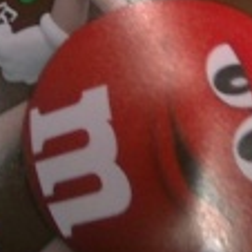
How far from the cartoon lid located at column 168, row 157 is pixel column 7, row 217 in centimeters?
1.8

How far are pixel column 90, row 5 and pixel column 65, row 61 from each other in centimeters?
0.7

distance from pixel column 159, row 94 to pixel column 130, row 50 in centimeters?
0.6

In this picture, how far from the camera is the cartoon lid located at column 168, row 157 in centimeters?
5.4

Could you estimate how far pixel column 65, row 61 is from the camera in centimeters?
5.3

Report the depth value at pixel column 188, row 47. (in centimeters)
5.8

